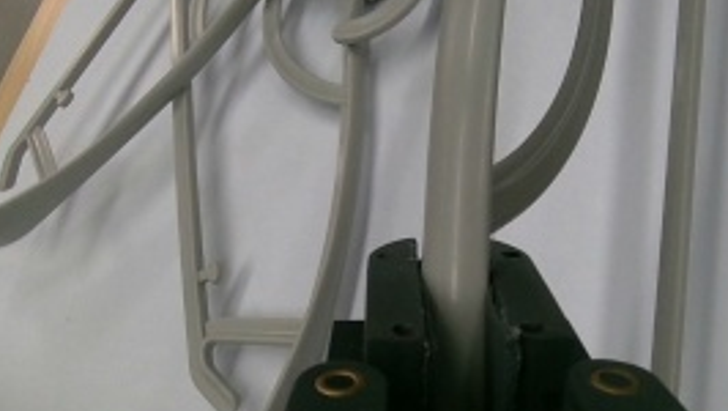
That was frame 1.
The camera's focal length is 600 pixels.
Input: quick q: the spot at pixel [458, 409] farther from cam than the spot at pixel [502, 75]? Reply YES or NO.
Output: NO
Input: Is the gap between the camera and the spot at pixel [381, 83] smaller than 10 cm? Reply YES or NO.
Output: NO
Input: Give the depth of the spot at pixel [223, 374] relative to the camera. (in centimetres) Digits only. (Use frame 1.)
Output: 24.3
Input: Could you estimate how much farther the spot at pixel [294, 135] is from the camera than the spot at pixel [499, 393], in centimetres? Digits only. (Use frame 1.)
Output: 19.7
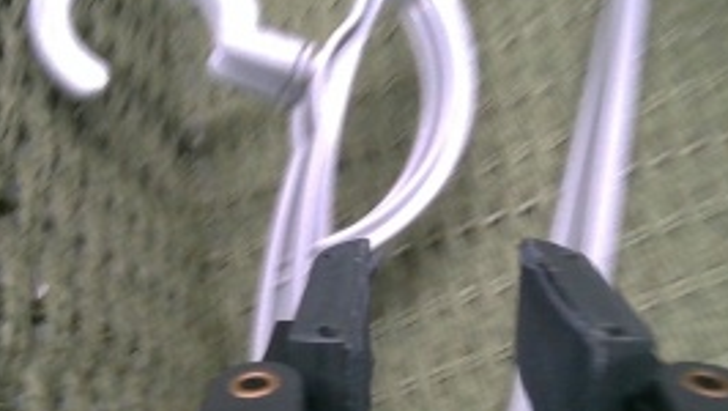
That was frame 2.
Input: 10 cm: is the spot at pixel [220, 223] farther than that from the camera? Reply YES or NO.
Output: YES
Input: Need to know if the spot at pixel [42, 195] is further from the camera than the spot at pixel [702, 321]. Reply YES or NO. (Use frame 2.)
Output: NO
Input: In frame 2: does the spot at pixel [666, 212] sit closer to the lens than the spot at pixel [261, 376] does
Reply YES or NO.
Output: NO
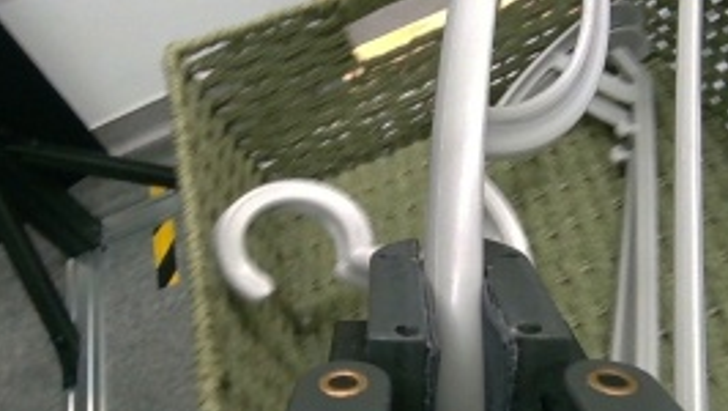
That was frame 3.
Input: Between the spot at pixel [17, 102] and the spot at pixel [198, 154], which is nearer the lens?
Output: spot at pixel [198, 154]
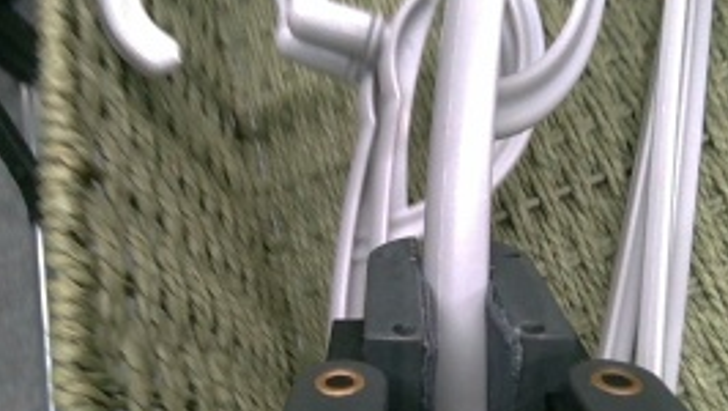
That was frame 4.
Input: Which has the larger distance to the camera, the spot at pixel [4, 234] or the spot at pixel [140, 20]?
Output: spot at pixel [4, 234]
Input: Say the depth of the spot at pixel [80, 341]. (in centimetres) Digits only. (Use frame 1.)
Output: 29.7
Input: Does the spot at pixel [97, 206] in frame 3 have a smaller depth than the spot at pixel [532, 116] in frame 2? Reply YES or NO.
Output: NO
